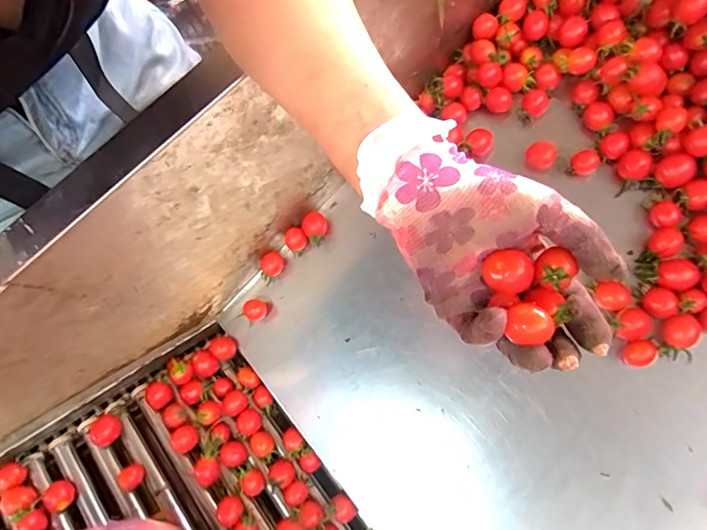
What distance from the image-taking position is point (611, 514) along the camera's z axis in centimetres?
39.8

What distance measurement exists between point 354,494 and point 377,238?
0.279 m

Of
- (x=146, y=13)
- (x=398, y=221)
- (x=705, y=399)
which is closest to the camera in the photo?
(x=398, y=221)

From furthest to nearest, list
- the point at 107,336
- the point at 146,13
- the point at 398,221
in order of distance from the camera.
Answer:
1. the point at 146,13
2. the point at 107,336
3. the point at 398,221

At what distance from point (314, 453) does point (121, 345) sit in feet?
0.779

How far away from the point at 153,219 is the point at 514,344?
1.013 ft

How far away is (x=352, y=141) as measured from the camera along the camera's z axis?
28.1 cm

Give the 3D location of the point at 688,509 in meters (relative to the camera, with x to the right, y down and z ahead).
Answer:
(0.291, 0.212, 0.384)

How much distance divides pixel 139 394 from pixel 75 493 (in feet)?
0.374

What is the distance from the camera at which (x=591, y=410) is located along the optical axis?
42.4 cm

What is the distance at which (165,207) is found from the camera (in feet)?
1.304

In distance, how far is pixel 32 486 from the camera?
488 mm

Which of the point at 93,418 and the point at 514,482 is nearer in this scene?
the point at 514,482

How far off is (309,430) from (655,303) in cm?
36.8

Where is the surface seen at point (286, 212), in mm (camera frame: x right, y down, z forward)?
(-75, -59, 521)

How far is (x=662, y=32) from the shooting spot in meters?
0.427

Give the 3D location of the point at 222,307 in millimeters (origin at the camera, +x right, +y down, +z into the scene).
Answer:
(-161, 53, 569)

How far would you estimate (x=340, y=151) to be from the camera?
0.942 ft

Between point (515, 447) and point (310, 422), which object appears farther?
point (310, 422)

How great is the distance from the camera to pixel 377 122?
277mm

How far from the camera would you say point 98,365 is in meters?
0.492

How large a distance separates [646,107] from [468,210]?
0.294 m

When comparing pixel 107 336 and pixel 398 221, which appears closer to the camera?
pixel 398 221
